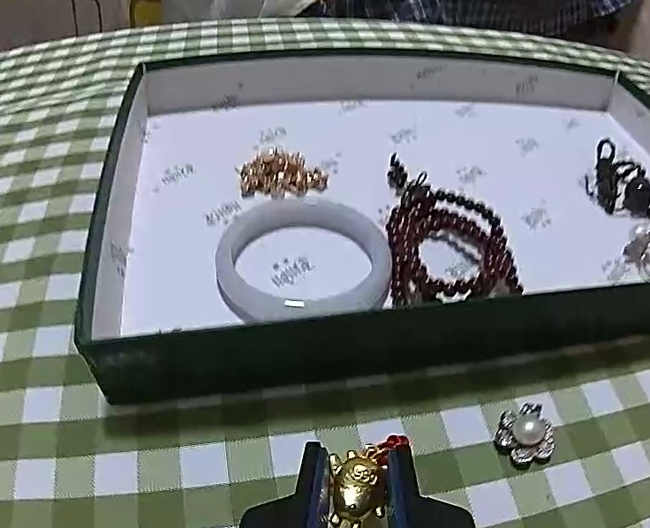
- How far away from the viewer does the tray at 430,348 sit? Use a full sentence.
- The z-distance from the camera to the tray at 430,348 is 7.0 inches.
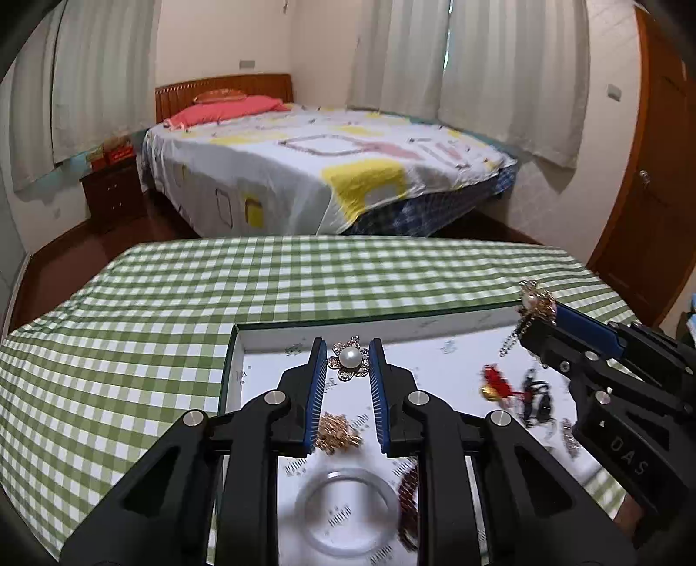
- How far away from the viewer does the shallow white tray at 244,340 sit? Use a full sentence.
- The z-distance from the camera to the shallow white tray at 244,340 is 8.7 inches.
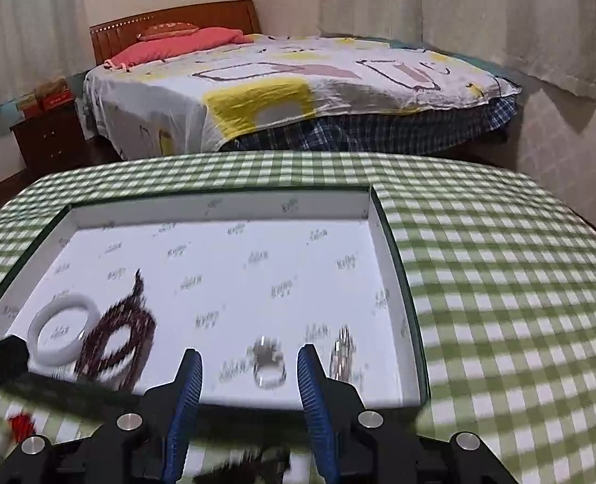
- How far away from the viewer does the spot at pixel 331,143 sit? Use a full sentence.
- The z-distance from the camera to the spot at pixel 331,143 is 25.7 inches.
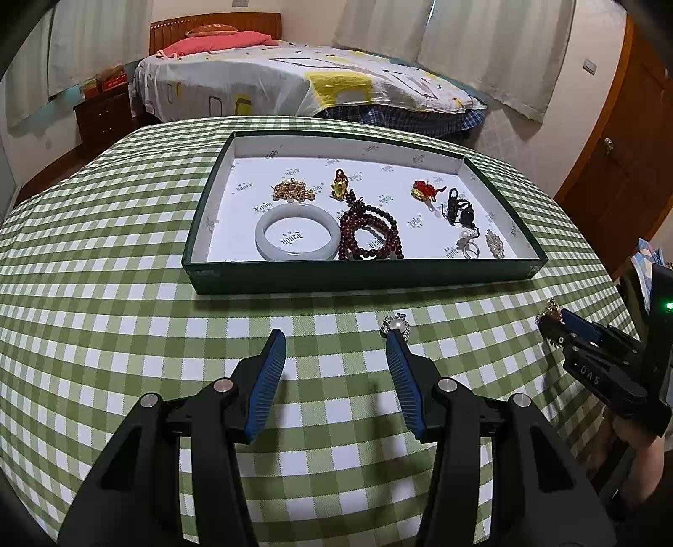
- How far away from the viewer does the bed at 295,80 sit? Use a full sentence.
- The z-distance from the camera to the bed at 295,80 is 17.1 inches.
